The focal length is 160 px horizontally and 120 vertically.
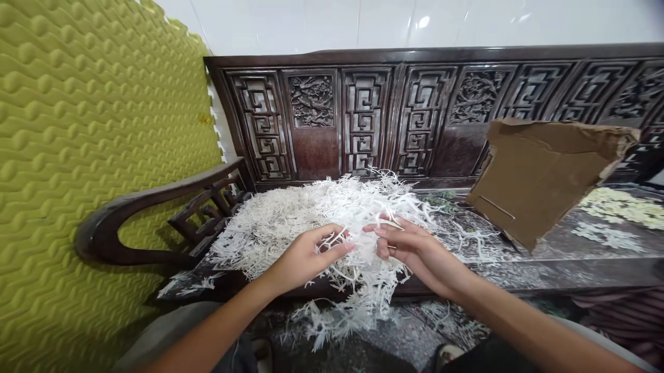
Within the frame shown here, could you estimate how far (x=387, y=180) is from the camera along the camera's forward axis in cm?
67.7

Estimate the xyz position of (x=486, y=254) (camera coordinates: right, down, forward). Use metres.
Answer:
(0.416, 0.235, 0.432)

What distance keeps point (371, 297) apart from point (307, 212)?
349 mm

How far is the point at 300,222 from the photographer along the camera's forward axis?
517 mm

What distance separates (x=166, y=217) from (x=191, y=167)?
0.21 meters

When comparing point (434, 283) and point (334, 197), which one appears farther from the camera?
point (334, 197)

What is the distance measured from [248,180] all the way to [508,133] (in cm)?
90.9

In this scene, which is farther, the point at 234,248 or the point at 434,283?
the point at 234,248

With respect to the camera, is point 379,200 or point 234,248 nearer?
point 234,248

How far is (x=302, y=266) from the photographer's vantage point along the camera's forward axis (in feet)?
0.64

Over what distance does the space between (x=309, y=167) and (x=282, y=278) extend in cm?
56.7

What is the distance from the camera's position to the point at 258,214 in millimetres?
583

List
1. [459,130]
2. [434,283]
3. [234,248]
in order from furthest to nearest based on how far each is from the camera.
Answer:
[459,130], [234,248], [434,283]

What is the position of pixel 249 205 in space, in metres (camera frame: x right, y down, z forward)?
(-0.309, 0.088, 0.621)

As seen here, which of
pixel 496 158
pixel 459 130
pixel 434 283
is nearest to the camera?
pixel 434 283

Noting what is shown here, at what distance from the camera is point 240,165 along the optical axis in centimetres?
64.6

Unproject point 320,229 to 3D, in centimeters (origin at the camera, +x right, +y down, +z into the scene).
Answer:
(-1.6, 8.1, 24.0)

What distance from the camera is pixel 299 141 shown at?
0.63m

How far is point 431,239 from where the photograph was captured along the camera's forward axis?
0.648 ft

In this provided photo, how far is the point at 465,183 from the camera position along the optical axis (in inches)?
29.95

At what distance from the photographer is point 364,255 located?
9.37 inches

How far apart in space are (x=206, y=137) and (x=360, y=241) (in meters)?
0.70

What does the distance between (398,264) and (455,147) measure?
2.208 feet
